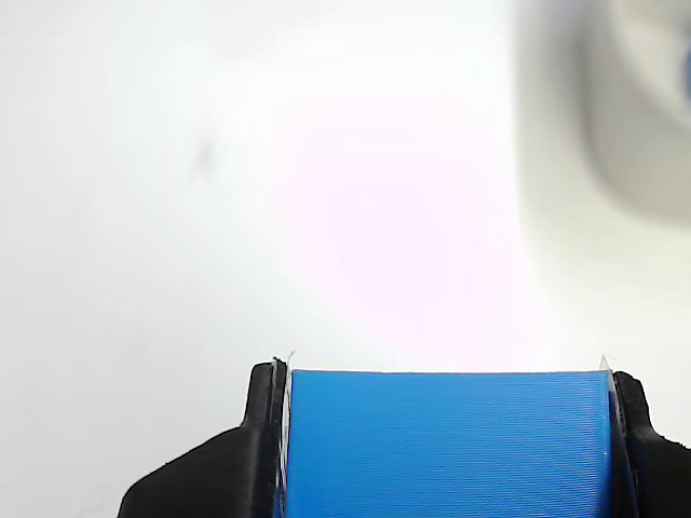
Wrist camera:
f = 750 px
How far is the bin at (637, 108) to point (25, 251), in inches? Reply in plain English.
They're about 14.0 inches apart.
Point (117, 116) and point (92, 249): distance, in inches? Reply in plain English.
That's roughly 3.4 inches.
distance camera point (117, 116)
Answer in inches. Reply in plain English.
Estimated at 15.7 inches.
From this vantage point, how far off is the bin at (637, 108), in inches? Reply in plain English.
I'd say 16.0 inches.
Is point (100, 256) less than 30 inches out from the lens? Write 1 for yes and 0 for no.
1
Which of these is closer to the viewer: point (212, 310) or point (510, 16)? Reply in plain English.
Point (212, 310) is closer to the camera.
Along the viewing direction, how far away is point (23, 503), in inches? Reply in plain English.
11.7 inches, roughly.
